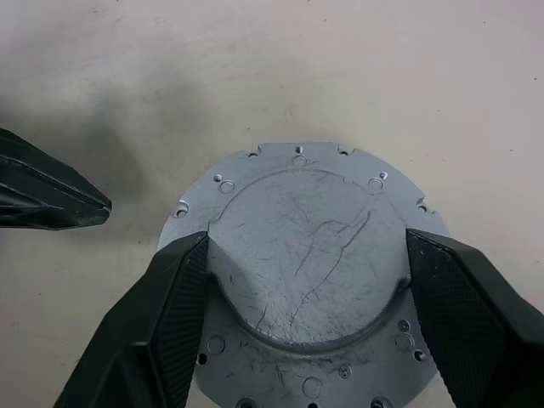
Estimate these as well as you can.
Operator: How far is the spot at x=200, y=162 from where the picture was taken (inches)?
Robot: approximately 6.3 inches
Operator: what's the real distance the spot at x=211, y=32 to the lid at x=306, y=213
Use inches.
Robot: approximately 6.4 inches
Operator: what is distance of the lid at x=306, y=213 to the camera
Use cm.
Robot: approximately 9.9 centimetres
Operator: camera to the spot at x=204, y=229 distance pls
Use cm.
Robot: approximately 10.2 centimetres
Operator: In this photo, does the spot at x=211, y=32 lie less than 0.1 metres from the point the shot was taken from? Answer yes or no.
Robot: no
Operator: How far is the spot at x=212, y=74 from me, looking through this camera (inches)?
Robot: approximately 7.5 inches
